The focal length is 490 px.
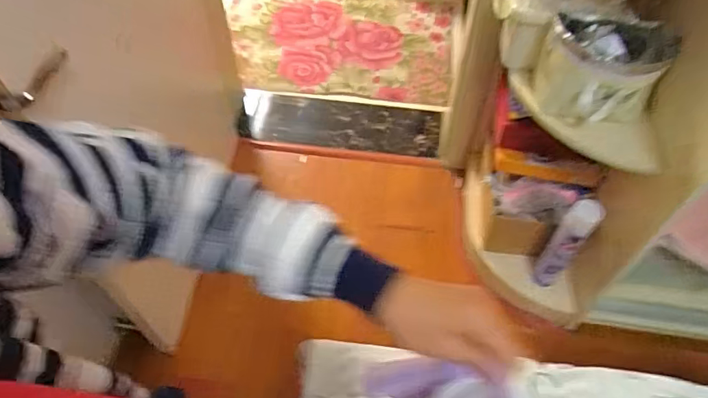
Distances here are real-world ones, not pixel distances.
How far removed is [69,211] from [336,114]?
5.720ft

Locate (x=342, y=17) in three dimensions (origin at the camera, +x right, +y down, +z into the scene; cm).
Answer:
(-5.4, -86.2, 232.5)

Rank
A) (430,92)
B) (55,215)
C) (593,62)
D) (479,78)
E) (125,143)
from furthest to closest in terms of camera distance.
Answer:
(430,92) → (479,78) → (593,62) → (125,143) → (55,215)

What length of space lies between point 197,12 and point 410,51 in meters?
0.94

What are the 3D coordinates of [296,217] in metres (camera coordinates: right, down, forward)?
(-0.044, 0.014, 0.374)

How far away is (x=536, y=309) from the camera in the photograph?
1477mm

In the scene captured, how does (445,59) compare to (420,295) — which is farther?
(445,59)

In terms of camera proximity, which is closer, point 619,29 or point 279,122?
point 619,29

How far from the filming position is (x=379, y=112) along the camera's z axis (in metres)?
2.00

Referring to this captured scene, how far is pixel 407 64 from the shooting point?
2205 mm

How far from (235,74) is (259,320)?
3.443 ft

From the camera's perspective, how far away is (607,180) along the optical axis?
1.26 meters

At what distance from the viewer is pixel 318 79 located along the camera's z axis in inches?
81.07

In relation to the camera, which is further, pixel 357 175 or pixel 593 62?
pixel 357 175

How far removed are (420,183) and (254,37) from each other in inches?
42.72

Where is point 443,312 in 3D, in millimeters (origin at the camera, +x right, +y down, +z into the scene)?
(66, 84, 362)

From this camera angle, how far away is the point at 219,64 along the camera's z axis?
2062mm

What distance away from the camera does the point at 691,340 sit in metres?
1.42

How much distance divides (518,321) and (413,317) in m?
1.34

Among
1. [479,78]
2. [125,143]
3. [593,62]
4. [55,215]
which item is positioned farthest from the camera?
[479,78]

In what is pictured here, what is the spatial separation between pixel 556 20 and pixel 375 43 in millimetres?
1350

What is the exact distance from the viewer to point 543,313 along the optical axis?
146.7 centimetres

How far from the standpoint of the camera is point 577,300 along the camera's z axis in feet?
4.52
